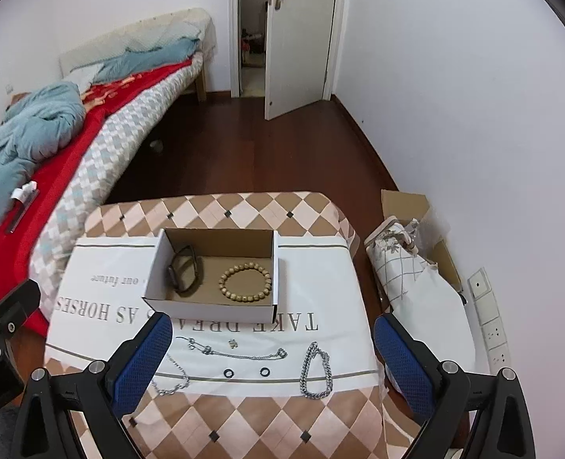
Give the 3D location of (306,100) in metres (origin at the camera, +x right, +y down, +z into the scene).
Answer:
(0.218, -1.136, 1.935)

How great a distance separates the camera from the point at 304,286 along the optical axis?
0.38 meters

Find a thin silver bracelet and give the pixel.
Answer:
[173,379]

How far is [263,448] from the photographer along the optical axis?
219mm

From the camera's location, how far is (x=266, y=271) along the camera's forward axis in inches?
15.32

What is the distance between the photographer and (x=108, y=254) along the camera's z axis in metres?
0.39

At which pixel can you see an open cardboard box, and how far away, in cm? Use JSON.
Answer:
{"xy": [211, 314], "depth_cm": 30.8}

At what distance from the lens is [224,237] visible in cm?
37.1

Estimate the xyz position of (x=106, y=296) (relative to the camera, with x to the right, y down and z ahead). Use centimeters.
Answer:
(-30.7, 11.3, 33.4)

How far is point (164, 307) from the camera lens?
29.4cm

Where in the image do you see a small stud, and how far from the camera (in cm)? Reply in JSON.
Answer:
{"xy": [232, 343], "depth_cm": 31.3}

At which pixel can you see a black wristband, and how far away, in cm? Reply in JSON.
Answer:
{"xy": [185, 272], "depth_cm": 38.0}

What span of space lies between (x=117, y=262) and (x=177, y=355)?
0.22 m

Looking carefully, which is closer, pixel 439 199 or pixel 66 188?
pixel 66 188

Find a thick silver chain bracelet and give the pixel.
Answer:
[316,371]

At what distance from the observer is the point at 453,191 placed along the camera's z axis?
74.4 cm

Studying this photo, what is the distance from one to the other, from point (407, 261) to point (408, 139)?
0.66 meters

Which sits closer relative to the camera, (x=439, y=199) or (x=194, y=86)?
(x=439, y=199)

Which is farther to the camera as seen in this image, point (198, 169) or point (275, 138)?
point (275, 138)

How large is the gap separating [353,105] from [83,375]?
2.02 m

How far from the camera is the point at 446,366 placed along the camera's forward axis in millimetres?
61

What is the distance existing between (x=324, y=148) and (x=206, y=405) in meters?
1.52

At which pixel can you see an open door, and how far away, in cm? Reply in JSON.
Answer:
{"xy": [295, 44], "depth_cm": 139.2}
